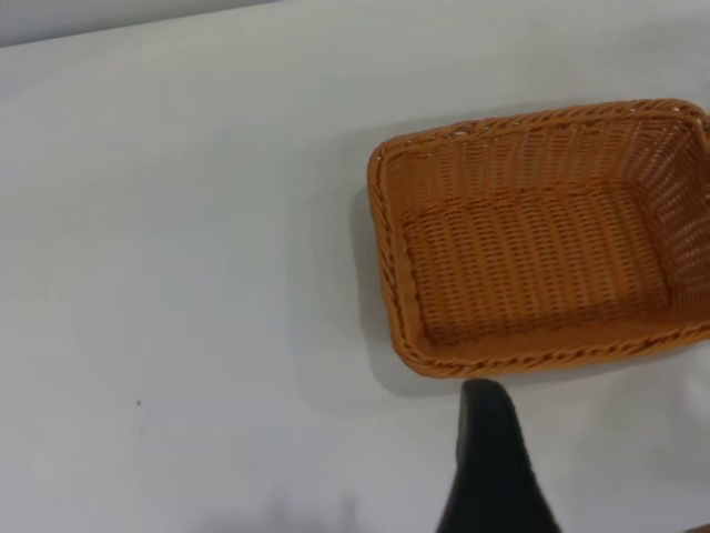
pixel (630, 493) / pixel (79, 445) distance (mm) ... 449
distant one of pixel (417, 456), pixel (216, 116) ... pixel (216, 116)
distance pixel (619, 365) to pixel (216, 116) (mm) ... 437
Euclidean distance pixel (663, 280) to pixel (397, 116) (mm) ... 290
